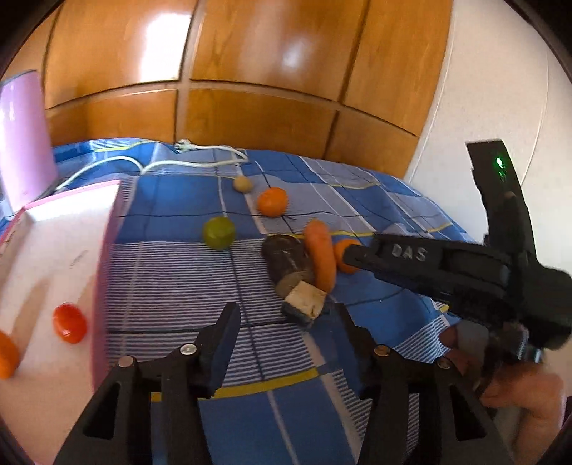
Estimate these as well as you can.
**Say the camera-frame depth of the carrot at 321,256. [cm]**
I'd estimate 21.4 centimeters.

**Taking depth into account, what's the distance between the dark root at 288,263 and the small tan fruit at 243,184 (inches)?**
My estimate is 7.3 inches.

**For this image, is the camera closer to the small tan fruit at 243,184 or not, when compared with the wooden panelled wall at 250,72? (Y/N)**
Y.

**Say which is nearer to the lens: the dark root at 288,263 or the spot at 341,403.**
The spot at 341,403, I think.

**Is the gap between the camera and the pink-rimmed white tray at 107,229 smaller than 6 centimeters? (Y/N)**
N.

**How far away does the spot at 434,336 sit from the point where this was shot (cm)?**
Somewhere near 16.5 centimeters.

